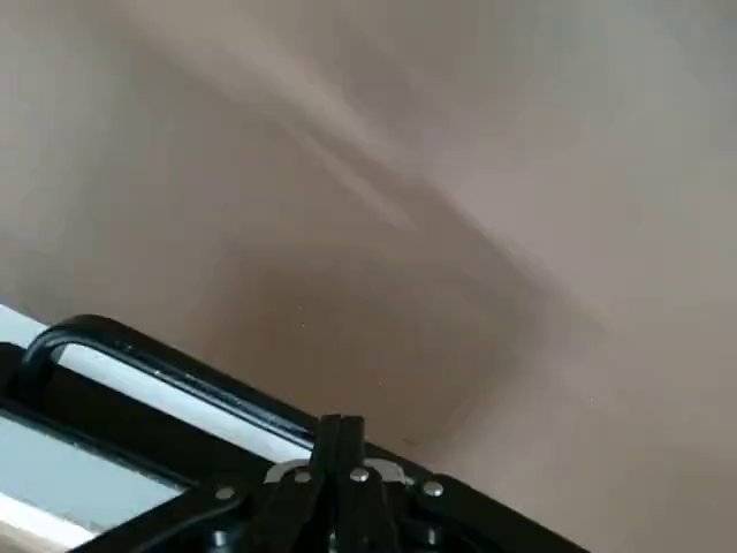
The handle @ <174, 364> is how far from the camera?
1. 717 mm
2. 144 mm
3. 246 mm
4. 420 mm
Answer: 2
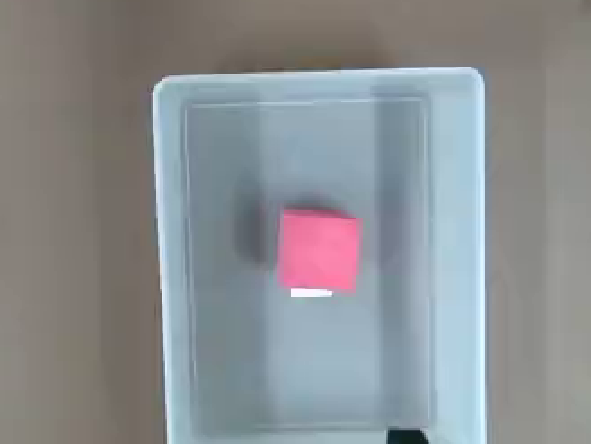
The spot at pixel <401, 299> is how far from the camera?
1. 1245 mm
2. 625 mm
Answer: 2
